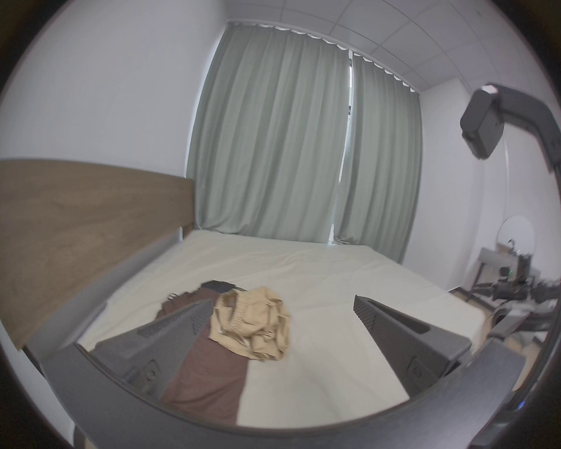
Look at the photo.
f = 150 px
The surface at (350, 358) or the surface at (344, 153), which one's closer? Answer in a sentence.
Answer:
Comparing how far the surface at (344, 153) and the surface at (350, 358) are from the camera, the nearer is the surface at (350, 358).
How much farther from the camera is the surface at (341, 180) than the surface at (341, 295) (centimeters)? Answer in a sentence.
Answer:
Seen from the camera, the surface at (341, 180) lies further off than the surface at (341, 295) by about 83 centimeters.
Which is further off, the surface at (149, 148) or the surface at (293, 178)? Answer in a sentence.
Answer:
Comparing the surface at (293, 178) and the surface at (149, 148), the more distant object is the surface at (293, 178).
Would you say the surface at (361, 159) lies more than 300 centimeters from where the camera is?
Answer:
nope
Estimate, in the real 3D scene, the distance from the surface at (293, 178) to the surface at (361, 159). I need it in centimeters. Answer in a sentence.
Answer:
The real-world distance between the surface at (293, 178) and the surface at (361, 159) is approximately 80 centimeters.
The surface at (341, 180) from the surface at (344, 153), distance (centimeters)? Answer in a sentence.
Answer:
From the surface at (341, 180) to the surface at (344, 153) it is 30 centimeters.
